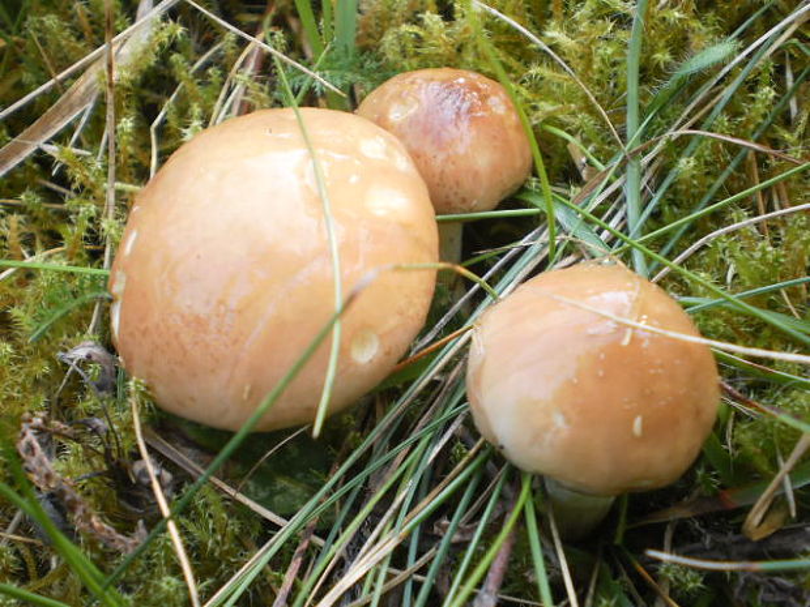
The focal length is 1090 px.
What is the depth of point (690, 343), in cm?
20.8
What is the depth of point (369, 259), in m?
0.222
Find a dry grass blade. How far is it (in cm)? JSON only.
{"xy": [214, 481], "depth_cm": 25.1}
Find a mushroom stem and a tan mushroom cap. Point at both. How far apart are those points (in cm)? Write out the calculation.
Mushroom stem: at (576, 509), depth ≈ 23.1 cm
Tan mushroom cap: at (269, 265), depth ≈ 21.7 cm
Offset in the image plane ≈ 8.2 cm
Depth offset = 23.1 − 21.7 = 1.4 cm
Distance = √(offset in the image plane² + depth offset²) = √(8.2² + 1.4²) = 8.3 cm
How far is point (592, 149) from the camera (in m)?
0.284
